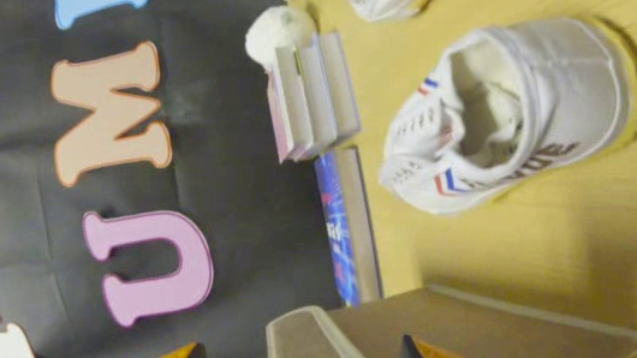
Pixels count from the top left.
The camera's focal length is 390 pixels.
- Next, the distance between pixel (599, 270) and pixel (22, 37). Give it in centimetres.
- Just about 134.8 cm.
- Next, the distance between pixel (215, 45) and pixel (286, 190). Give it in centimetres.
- Just about 47.1 cm.
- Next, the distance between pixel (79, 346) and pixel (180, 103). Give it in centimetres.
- Just about 80.1 cm.
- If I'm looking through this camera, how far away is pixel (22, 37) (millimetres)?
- Estimated at 852 mm.
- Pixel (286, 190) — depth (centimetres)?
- Around 95.2 cm.
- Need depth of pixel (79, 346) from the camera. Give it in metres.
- Around 0.836 m.
